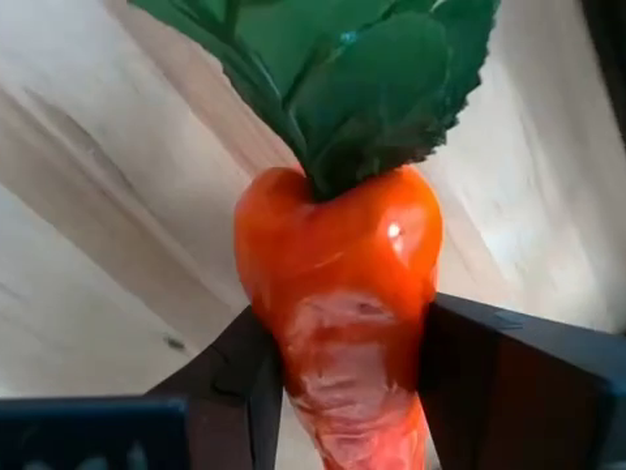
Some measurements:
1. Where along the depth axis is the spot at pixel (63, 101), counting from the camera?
9.4 cm
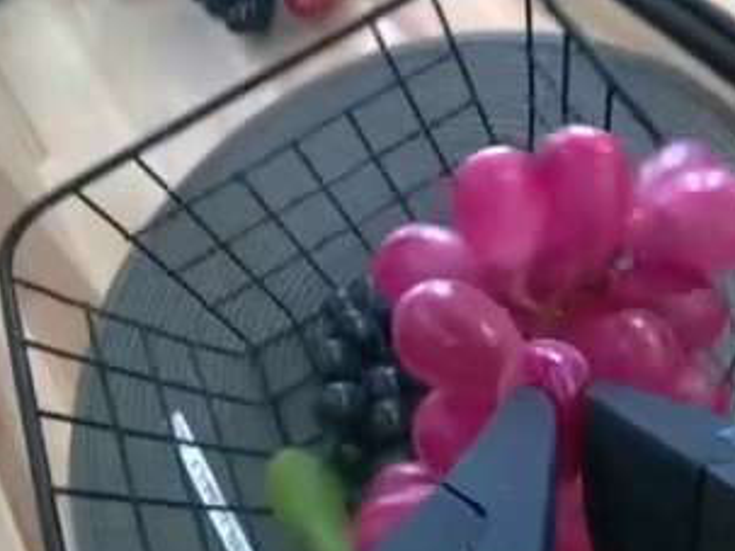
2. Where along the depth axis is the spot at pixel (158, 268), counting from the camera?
44.5 cm
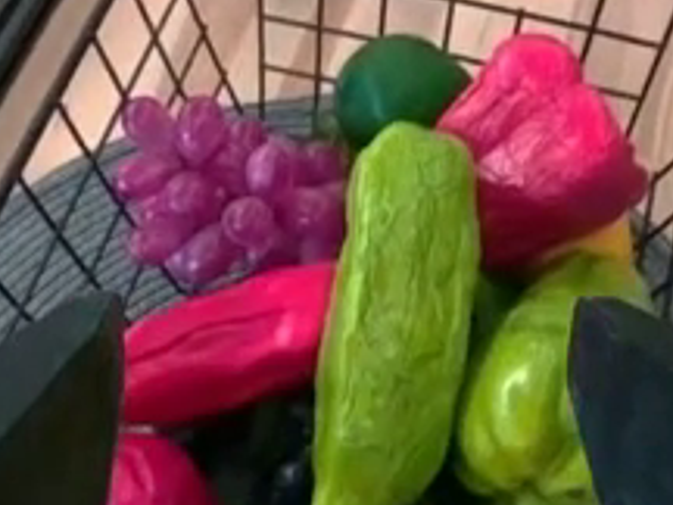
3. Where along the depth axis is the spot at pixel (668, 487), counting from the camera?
8.9 cm
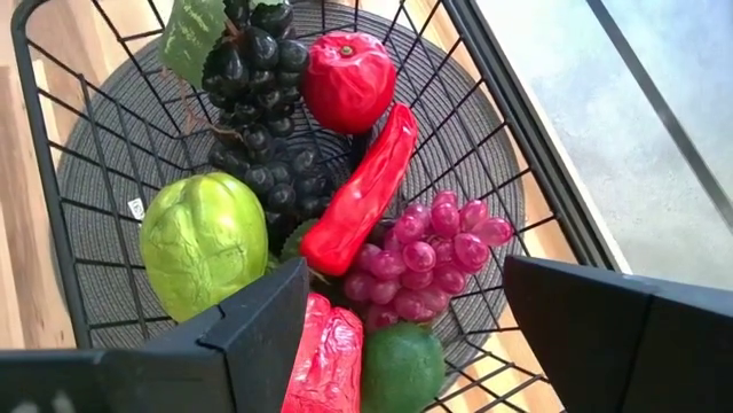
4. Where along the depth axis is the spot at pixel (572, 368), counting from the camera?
7.7 cm
